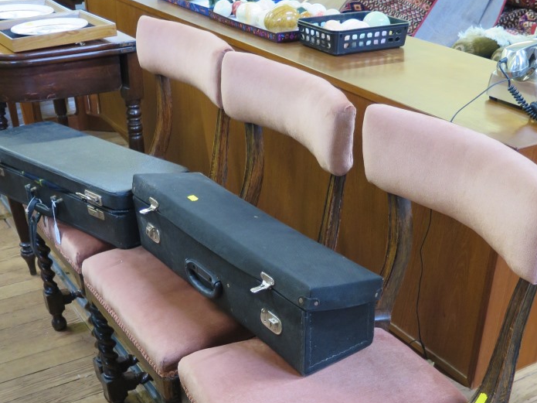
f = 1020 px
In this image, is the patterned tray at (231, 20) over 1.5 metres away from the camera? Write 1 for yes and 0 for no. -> 1
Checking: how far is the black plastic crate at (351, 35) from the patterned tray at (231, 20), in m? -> approximately 0.44 metres
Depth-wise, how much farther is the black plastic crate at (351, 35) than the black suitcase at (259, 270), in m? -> approximately 0.75 metres
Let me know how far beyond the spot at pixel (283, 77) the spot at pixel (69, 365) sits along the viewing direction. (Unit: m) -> approximately 0.48 metres
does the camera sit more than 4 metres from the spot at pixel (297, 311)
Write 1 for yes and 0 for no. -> 0
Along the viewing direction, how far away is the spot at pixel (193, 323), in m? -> approximately 1.92 metres
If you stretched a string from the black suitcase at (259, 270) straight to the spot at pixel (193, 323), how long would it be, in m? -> approximately 0.21 metres
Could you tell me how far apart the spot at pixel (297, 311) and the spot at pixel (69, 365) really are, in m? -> approximately 0.99 metres
